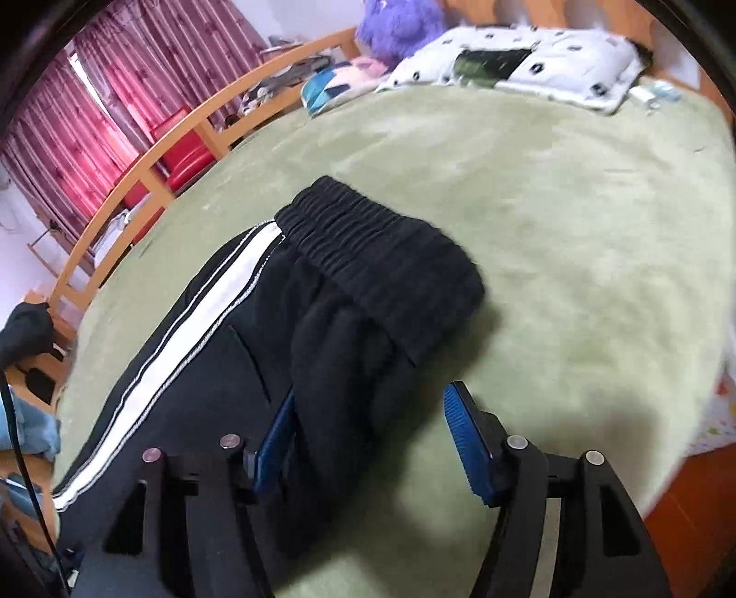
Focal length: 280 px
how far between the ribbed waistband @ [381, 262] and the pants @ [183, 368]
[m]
My estimate is 0.182 m.
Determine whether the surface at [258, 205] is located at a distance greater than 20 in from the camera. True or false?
false
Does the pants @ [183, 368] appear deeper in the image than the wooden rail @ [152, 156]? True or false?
false
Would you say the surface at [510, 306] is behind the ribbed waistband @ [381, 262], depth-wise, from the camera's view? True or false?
true
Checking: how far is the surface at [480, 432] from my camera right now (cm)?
8.0 cm from the camera.
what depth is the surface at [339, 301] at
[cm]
It's 12.3 cm away.
